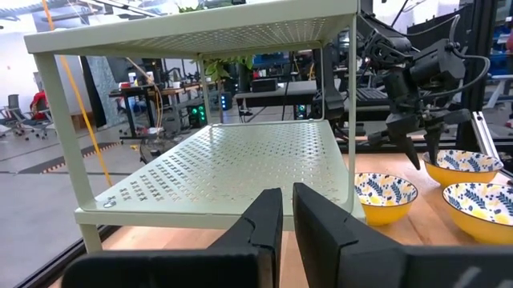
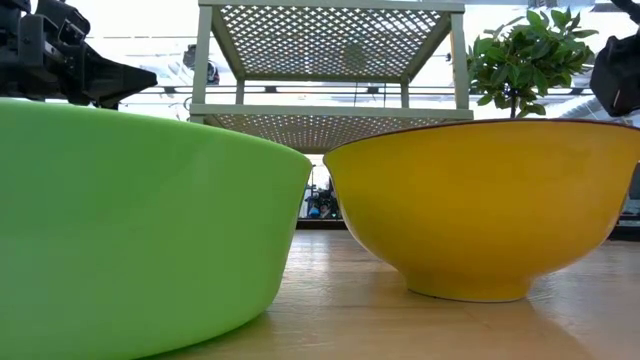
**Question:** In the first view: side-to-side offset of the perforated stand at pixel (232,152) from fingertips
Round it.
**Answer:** 0.04 m left.

